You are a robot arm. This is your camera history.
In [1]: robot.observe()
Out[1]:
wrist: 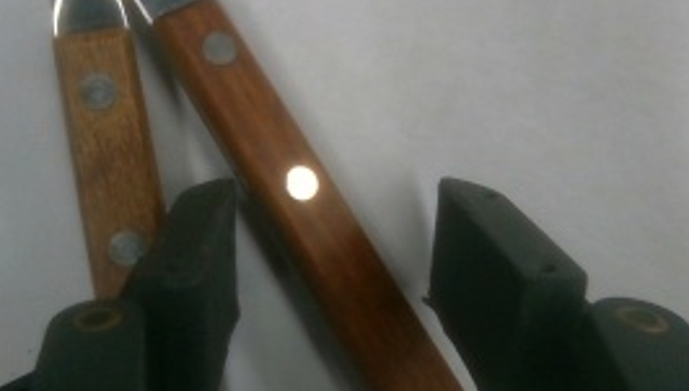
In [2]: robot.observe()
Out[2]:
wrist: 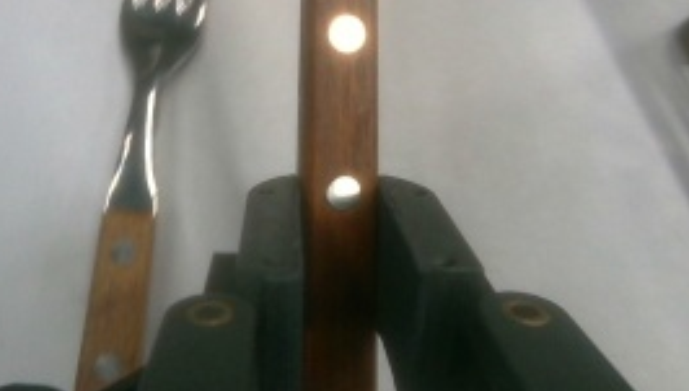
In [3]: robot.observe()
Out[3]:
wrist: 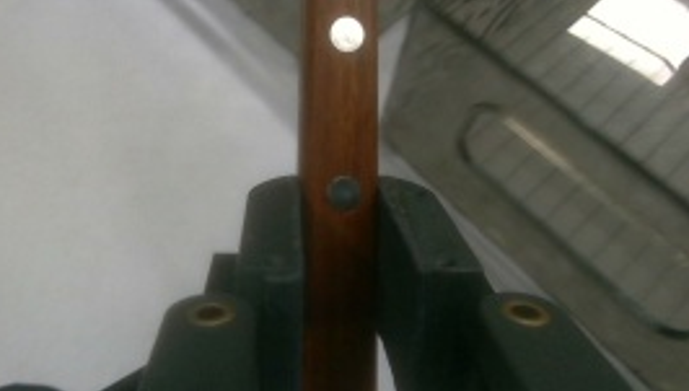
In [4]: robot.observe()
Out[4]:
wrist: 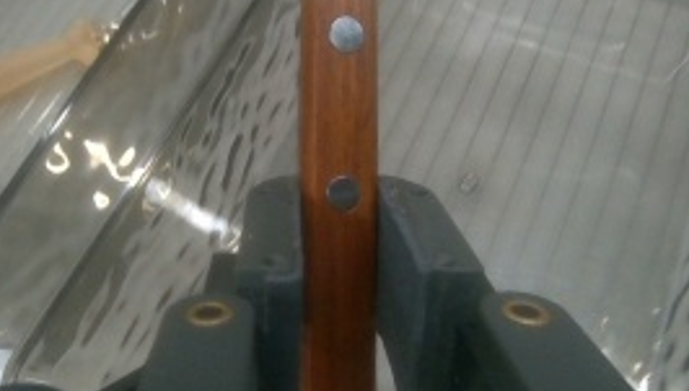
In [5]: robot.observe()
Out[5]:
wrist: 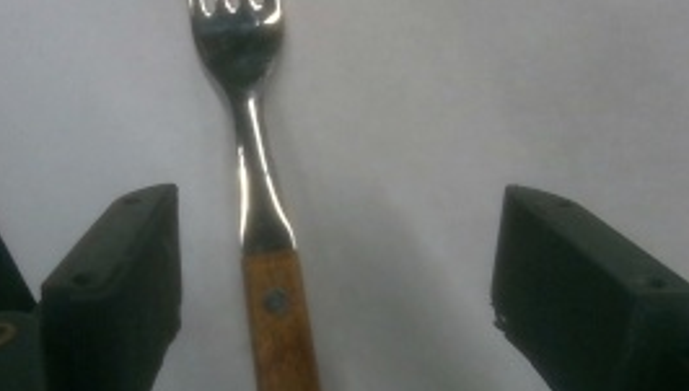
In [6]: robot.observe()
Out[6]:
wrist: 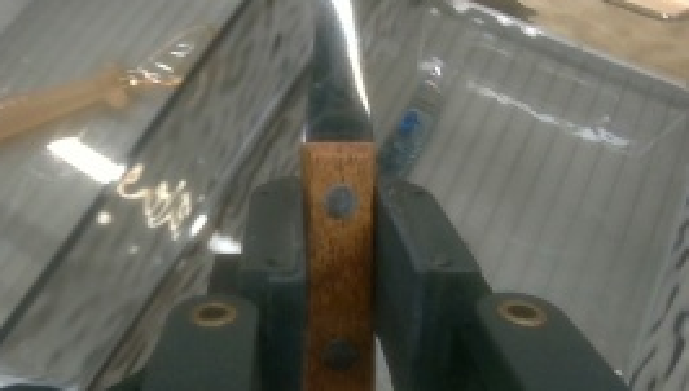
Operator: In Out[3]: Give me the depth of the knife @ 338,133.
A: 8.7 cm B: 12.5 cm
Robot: A
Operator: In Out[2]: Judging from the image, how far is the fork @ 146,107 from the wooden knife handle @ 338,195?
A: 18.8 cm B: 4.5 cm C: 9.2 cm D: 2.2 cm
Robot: C
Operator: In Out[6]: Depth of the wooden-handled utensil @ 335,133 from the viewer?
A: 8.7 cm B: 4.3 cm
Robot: A
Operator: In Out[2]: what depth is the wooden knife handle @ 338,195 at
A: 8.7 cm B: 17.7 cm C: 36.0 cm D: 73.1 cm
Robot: A
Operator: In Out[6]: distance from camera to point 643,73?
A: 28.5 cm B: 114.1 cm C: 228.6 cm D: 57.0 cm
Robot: A
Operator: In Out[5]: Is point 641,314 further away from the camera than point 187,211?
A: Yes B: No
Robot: B
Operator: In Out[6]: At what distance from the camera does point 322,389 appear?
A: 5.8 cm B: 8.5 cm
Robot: B
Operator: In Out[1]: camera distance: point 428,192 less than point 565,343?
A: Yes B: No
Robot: B
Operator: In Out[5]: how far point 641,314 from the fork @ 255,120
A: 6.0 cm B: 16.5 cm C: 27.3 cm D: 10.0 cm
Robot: D
